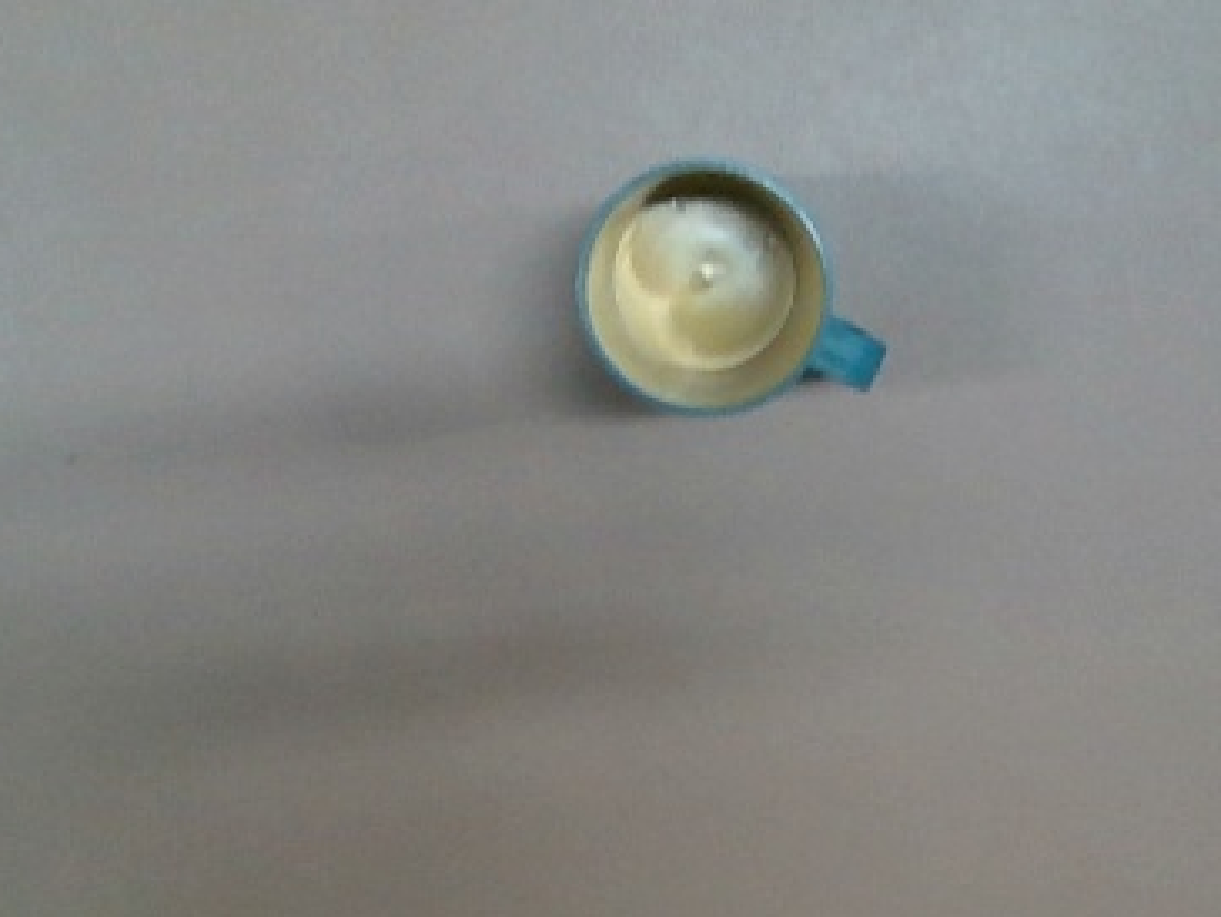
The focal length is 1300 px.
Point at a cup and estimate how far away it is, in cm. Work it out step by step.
Pixel: (707, 312)
Edges: (578, 307), (829, 266)
Apparent size = sqrt((829 - 578)**2 + (307 - 266)**2) = 254 px
Physical size ~ 9.4 cm
Distance = focal length * physical size / apparent size = 1300 * 9.4 / 254 = 48.1 cm
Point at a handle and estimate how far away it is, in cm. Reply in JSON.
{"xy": [851, 353], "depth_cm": 47.9}
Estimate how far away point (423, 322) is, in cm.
51.2
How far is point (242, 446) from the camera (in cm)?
52.4
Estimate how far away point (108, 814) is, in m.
0.566
